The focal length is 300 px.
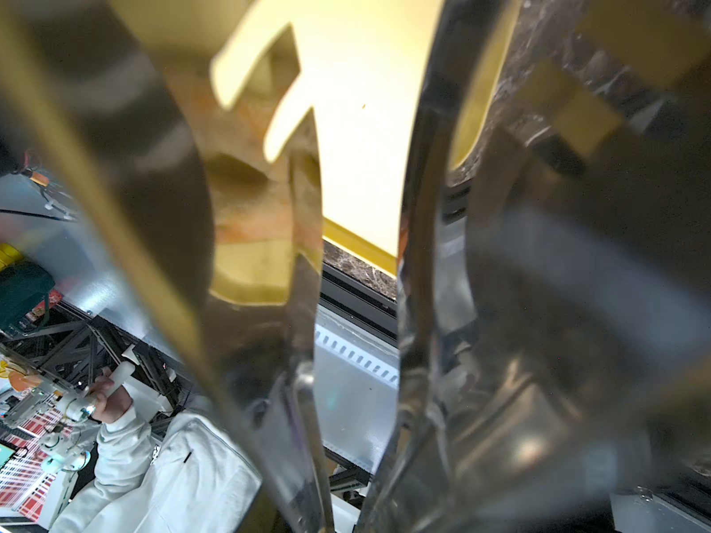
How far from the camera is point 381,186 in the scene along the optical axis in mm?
186

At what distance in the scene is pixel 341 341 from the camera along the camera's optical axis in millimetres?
332

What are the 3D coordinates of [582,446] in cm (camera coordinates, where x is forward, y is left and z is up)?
(17.4, -12.9, -9.6)

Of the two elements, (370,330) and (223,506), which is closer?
(370,330)

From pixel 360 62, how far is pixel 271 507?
16.6 centimetres

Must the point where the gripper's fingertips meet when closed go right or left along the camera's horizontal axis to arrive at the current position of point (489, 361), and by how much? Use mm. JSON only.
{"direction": "right", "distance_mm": 82}

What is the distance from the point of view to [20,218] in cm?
43.7

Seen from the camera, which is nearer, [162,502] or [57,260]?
[57,260]

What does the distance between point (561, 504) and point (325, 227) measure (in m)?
0.198

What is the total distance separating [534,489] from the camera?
0.404 ft

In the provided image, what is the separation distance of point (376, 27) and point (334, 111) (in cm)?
4.2

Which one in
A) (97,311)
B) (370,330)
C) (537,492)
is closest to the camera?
(537,492)

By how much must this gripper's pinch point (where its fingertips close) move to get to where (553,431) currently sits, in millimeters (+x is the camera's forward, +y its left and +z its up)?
(78, -115, -35)

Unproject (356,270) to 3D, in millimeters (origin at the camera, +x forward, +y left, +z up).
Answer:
(257, 0, -4)

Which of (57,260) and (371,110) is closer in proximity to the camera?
(371,110)

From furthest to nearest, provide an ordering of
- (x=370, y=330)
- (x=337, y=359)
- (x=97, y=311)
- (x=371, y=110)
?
(x=97, y=311), (x=337, y=359), (x=370, y=330), (x=371, y=110)

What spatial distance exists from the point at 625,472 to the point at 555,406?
13.2cm

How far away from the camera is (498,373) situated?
17.6 cm

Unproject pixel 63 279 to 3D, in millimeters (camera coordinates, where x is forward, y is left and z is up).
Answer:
(546, 560, -23)

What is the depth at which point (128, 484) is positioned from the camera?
73.2 cm

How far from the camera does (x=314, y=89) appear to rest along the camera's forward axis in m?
0.163

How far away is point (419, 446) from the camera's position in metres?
0.092

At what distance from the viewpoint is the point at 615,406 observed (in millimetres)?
164

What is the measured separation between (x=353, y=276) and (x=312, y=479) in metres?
0.190

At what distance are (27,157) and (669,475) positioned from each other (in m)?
0.681

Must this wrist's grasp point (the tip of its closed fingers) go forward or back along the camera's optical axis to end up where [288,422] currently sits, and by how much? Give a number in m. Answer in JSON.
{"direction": "back", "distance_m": 0.018}

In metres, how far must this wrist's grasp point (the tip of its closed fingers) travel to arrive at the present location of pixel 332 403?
0.391
